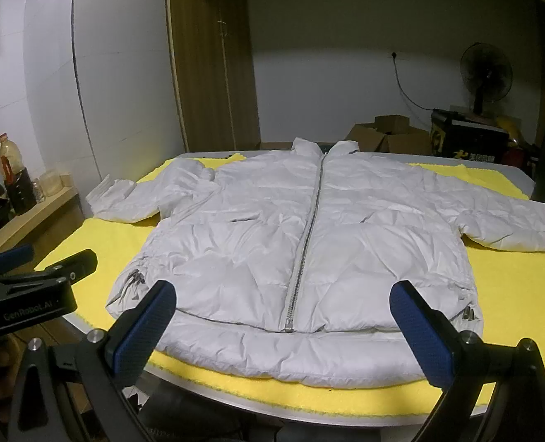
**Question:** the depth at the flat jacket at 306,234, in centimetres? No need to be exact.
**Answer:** Approximately 41 centimetres

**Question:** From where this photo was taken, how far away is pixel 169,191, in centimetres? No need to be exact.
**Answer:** Approximately 55 centimetres

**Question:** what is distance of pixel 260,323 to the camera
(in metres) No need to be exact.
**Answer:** Approximately 0.27 metres

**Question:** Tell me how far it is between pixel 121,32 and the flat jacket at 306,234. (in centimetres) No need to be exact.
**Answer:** Approximately 85 centimetres

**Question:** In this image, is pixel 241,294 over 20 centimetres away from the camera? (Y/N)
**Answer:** Y

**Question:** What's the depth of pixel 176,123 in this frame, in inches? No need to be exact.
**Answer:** Approximately 38 inches

